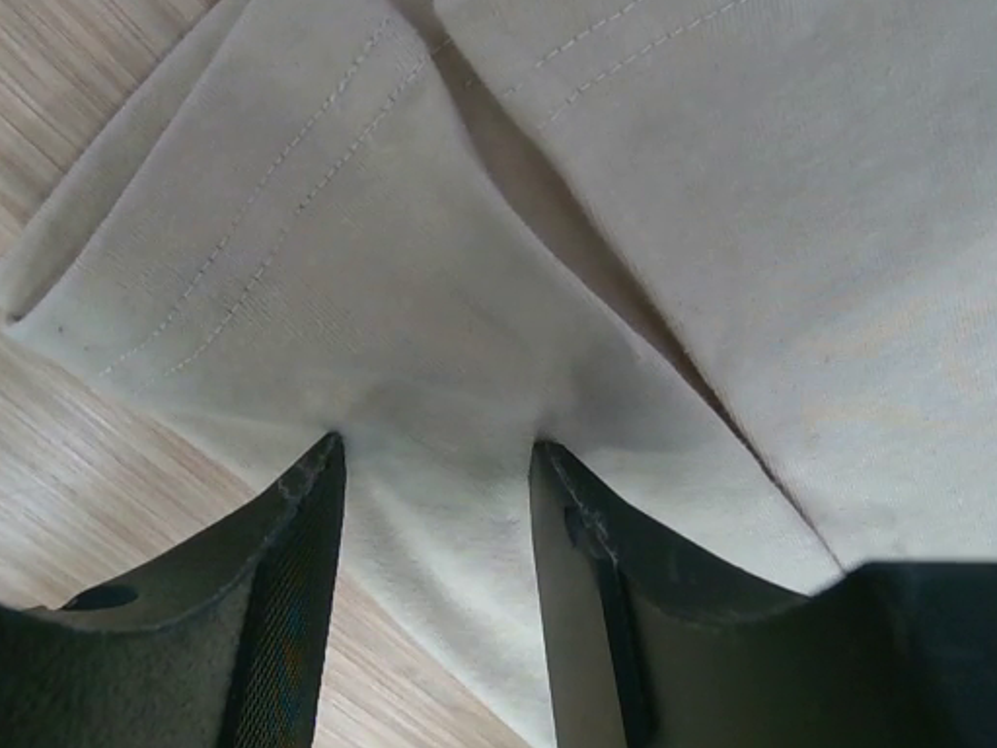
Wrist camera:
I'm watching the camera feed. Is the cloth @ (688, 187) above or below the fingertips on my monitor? above
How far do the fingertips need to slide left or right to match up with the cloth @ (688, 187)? 4.0 cm to the right
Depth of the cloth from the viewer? 12.2 cm
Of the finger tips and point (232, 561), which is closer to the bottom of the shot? point (232, 561)
